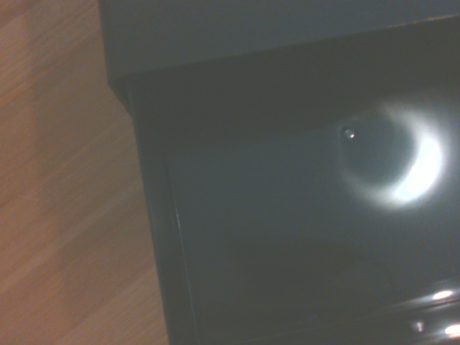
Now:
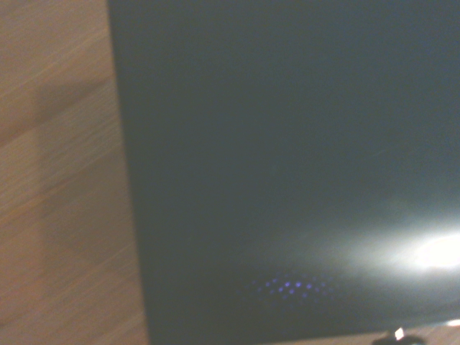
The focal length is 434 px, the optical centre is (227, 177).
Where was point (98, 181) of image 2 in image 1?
[87, 62]
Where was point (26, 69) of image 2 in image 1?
out of view
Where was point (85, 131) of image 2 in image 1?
[70, 15]
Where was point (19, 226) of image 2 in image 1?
[12, 108]
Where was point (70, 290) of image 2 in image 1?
[66, 165]
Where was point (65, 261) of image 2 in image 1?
[60, 139]
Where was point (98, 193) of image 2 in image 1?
[87, 73]
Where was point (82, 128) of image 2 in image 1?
[67, 12]
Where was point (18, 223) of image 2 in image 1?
[11, 106]
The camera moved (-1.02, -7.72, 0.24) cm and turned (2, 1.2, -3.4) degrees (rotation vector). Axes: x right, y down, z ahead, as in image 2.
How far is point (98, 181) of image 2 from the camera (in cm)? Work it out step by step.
Match in image 1: (87, 62)
Lens distortion: small
With the camera's turn undone = (87, 62) rotated by (-2, -1.2, 3.4) degrees = (85, 69)
Parallax in y = 69 - 181 = -112 px
Pixels from centre = 69 - 177 = -108 px
Depth = (focal length · move down - pixels from centre · move ahead) / parallax = (434 · (-7.72) - (-108) · 0.24) / (-112) = (-3350.48 - (-25.92)) / (-112) = -3324.56 / (-112) = 29.7 cm
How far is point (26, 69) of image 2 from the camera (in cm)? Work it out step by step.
Match in image 1: out of view, so can't triangulate
Depth ≈ 31.6 cm
